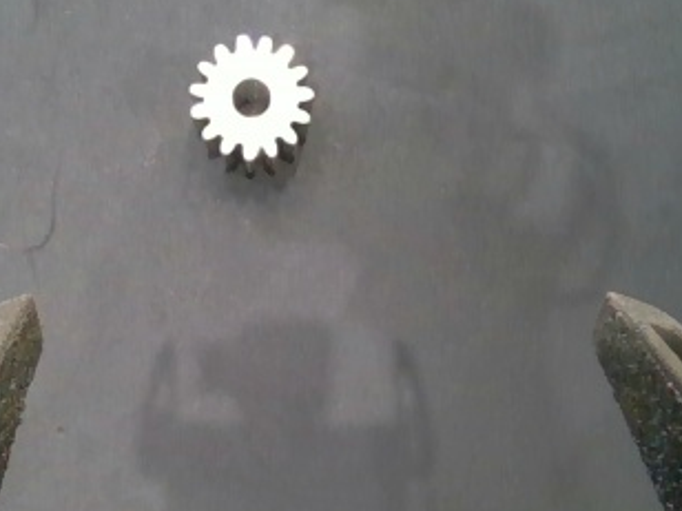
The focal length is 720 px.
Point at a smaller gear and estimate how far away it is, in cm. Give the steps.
Pixel: (253, 96)
Opposite edges: (228, 161), (272, 45)
Apparent size = √((272 - 228)² + (161 - 45)²) = 124 px
True size ≈ 4.8 cm
Depth = focal length × true size / apparent size = 720 × 4.8 / 124 = 27.9 cm
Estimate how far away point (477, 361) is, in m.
0.320
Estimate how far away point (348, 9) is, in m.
0.314
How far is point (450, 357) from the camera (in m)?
0.320
